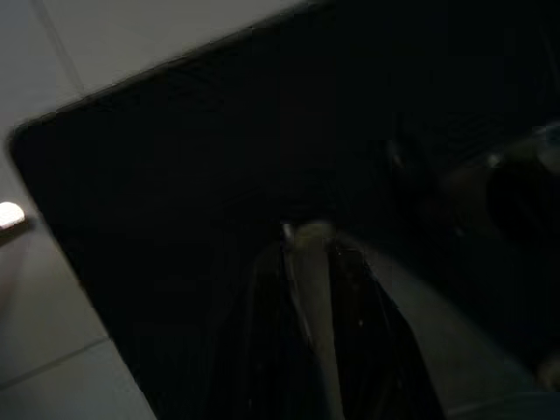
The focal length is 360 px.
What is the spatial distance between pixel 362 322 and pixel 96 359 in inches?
27.66

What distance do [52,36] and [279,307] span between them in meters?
0.717

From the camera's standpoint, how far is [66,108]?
608mm

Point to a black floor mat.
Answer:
[176,175]

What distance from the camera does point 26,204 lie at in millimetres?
607

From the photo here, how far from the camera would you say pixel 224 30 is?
1.968ft

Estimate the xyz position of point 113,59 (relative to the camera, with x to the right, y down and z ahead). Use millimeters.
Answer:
(-282, -249, 591)

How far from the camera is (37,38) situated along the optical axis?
596mm

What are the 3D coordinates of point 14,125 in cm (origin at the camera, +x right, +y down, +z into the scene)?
(-44.0, -13.7, 58.1)

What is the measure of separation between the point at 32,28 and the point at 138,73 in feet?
0.695

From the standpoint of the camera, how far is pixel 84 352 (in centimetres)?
63.1

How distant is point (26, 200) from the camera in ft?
1.980

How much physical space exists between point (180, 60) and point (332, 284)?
60.7cm

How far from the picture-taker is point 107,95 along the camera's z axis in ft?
1.961

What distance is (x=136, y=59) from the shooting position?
591mm
